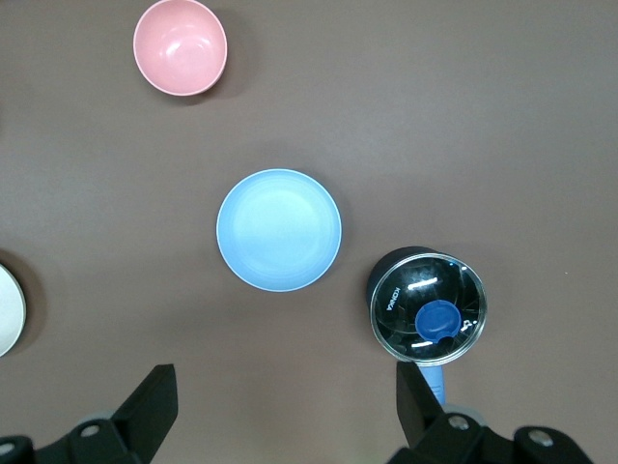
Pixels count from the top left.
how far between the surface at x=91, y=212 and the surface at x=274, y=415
47.0cm.
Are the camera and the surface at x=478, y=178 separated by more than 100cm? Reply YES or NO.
NO.
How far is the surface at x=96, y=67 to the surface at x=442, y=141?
56.9cm.
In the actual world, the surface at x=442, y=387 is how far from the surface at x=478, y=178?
33.6cm.
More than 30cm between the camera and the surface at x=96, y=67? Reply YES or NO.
YES.
